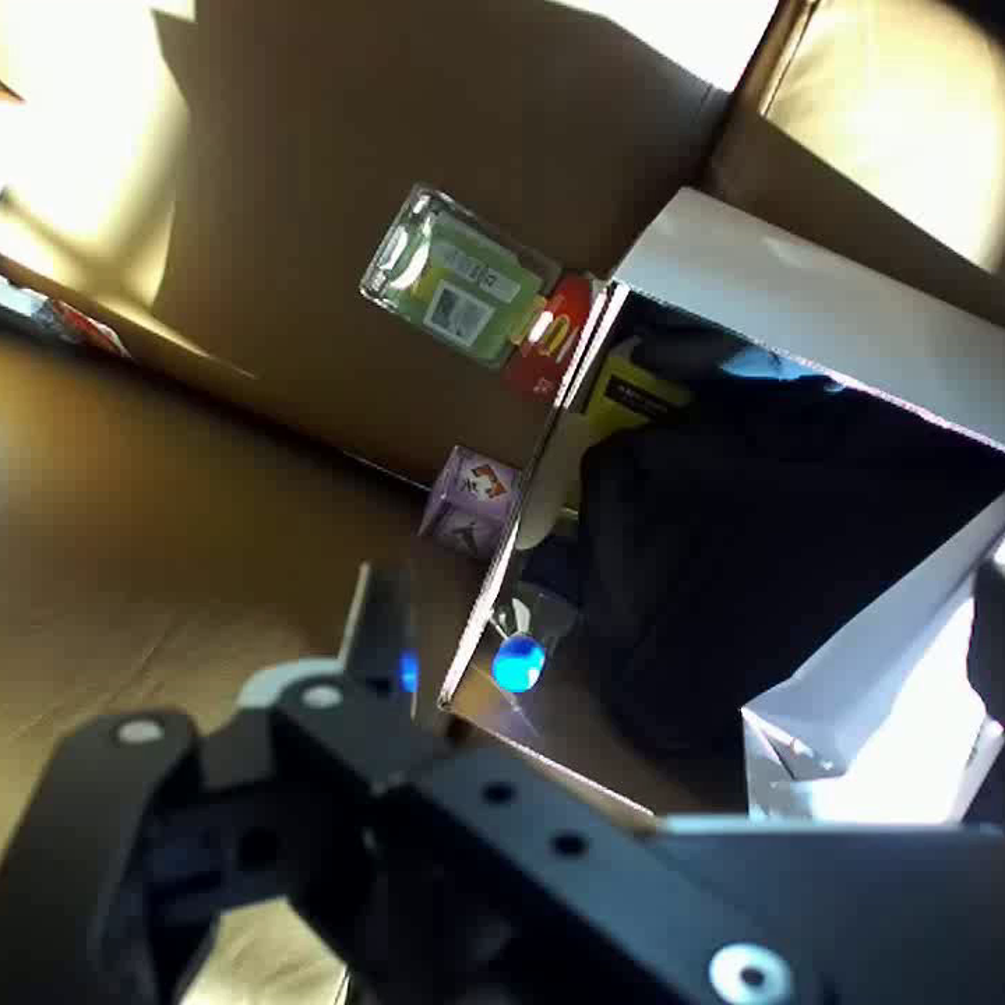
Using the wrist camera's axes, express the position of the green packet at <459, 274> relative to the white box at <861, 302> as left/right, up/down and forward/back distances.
Left: 259 millimeters; up: 42 millimeters; forward: 107 millimeters.
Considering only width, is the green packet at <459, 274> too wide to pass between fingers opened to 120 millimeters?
No.
